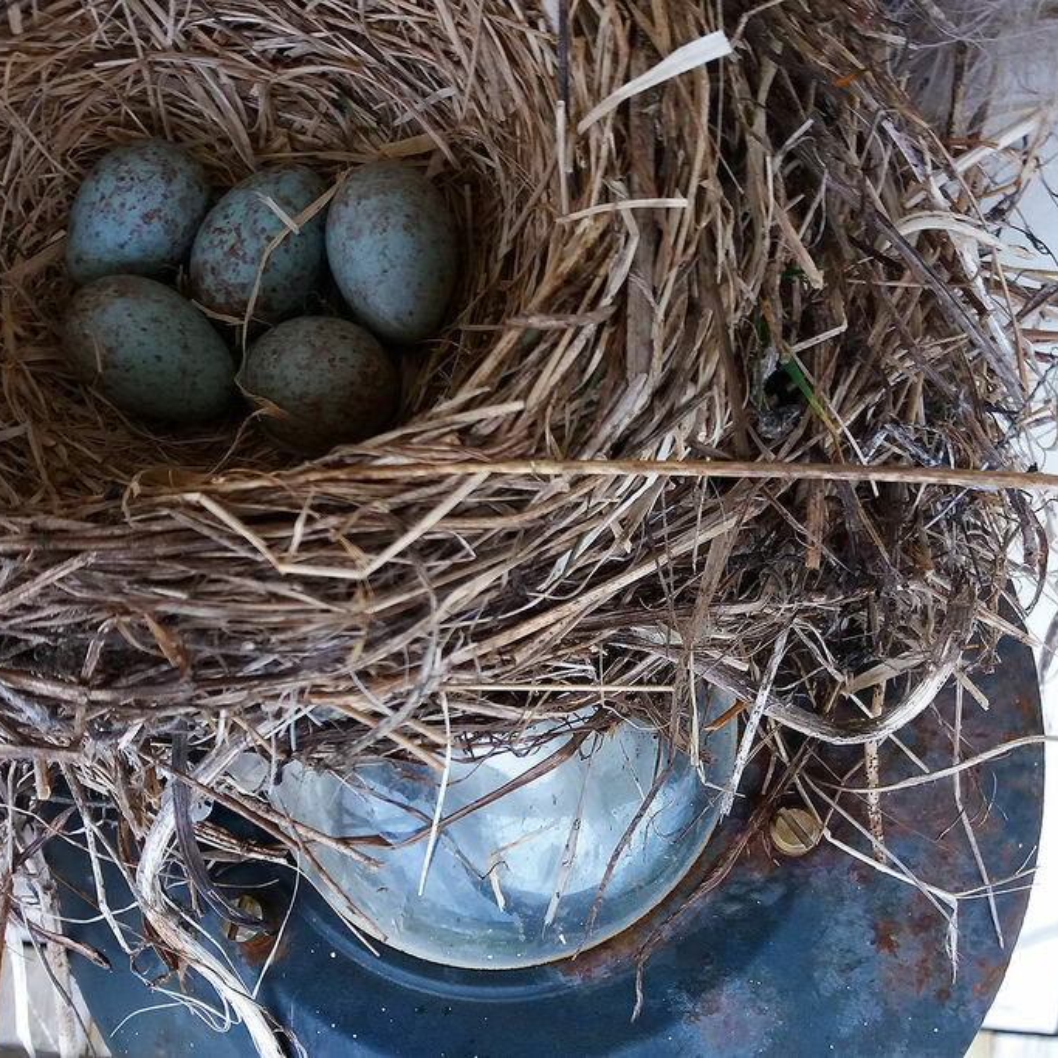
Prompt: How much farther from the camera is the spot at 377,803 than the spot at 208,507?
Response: 5.5 centimetres

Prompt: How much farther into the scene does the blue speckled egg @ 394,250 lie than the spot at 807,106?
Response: 4.0 centimetres

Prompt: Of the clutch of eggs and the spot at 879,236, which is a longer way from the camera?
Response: The clutch of eggs

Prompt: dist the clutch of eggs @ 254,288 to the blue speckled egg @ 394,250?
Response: 2.6 centimetres

